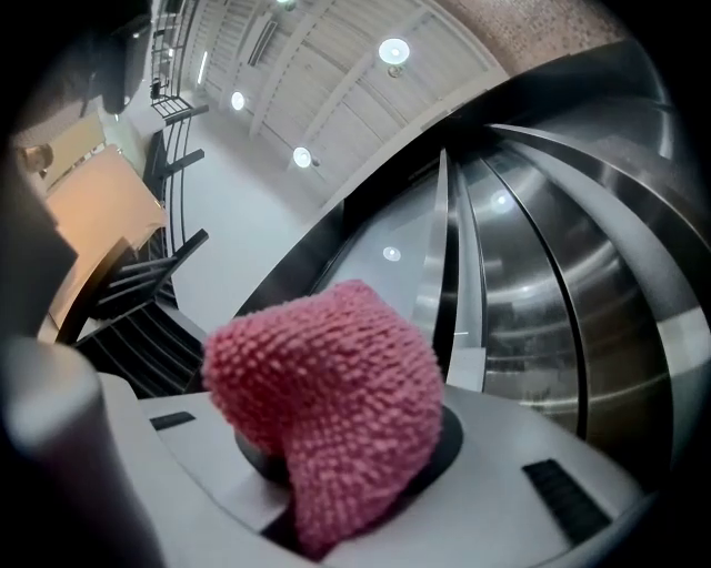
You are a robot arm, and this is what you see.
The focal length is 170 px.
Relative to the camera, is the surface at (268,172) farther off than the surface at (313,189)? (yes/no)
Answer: No.
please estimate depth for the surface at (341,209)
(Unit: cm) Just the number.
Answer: 122
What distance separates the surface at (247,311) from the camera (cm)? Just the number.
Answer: 69
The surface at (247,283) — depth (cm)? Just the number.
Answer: 330
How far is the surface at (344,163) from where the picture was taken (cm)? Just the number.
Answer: 399
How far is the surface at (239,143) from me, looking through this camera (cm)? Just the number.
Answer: 369
